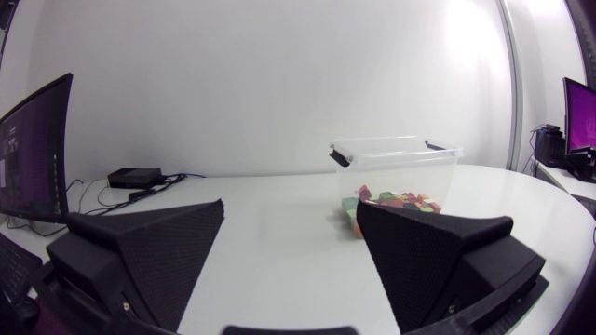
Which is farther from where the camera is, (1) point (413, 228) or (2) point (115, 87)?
(2) point (115, 87)

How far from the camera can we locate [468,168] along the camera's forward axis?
702mm

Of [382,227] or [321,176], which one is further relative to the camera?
[321,176]

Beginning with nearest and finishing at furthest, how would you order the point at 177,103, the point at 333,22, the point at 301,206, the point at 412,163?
the point at 412,163
the point at 301,206
the point at 333,22
the point at 177,103

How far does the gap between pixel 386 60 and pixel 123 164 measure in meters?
1.274

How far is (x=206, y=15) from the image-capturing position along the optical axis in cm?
67.2

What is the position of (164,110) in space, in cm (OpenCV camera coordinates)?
(-51.6, -17.2, 75.2)

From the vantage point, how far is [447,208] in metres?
0.435

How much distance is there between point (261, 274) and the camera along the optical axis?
0.301m

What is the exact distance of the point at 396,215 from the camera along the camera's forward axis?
0.226ft

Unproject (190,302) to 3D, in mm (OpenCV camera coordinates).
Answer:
(-145, 222, 226)

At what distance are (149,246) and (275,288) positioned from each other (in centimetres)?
28.7

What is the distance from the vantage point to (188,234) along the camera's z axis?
0.228 ft

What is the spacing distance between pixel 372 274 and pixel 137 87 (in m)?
1.037

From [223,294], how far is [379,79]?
835 mm

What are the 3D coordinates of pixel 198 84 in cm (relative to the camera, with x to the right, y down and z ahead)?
(-35.0, -26.2, 73.5)

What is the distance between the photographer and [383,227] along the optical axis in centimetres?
7.7

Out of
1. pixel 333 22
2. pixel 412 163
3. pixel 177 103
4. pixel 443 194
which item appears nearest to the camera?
pixel 412 163

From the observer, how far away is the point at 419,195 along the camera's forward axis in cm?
36.3

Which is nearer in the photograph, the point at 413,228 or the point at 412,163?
the point at 413,228

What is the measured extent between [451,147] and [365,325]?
16.42 inches

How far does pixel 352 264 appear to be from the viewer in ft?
1.020

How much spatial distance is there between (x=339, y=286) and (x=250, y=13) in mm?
874
